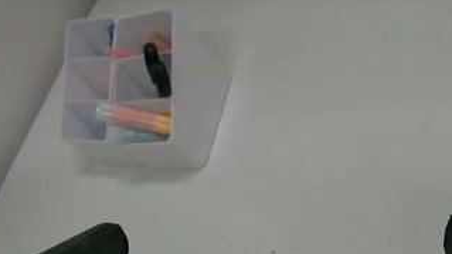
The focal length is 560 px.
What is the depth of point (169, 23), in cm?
67.2
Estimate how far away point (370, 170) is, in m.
0.59
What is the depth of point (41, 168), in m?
0.85
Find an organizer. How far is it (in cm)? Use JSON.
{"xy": [97, 77], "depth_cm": 75.3}
